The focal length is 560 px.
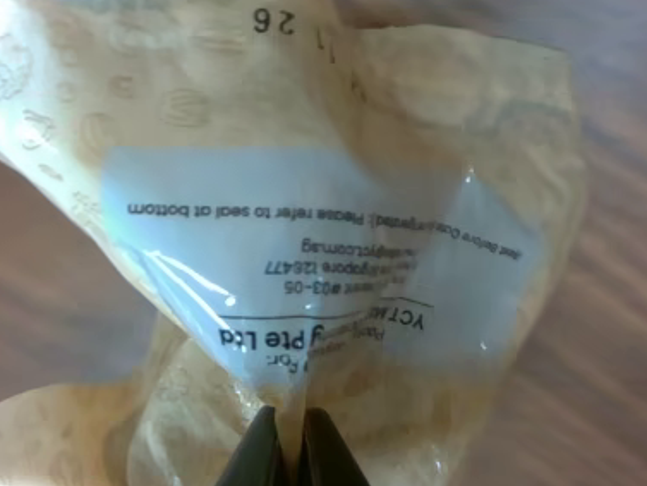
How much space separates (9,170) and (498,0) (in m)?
0.182

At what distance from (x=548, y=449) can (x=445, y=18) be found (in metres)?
0.145

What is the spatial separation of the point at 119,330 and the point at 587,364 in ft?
0.553

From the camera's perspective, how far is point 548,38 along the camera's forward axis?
0.524 ft

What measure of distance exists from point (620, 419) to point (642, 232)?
6.3 cm

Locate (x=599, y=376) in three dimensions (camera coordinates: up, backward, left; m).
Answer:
(-0.043, -0.184, -0.088)

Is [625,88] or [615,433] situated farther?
[615,433]

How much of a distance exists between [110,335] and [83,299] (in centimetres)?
1.8

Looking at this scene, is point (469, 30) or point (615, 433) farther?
point (615, 433)

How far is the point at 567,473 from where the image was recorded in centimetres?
19.5

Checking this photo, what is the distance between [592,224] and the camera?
0.561 feet

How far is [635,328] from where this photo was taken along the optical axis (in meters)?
0.177

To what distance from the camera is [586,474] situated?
0.194 metres

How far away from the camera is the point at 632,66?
0.517ft

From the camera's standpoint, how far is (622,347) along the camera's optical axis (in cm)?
18.0

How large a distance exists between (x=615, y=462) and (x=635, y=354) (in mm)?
40

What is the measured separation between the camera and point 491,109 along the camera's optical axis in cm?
12.5

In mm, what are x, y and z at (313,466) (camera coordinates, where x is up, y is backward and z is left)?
(-29, -72, 1)

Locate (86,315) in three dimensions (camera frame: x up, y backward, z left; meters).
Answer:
(-0.029, -0.218, 0.095)

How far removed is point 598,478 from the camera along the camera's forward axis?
0.635 feet
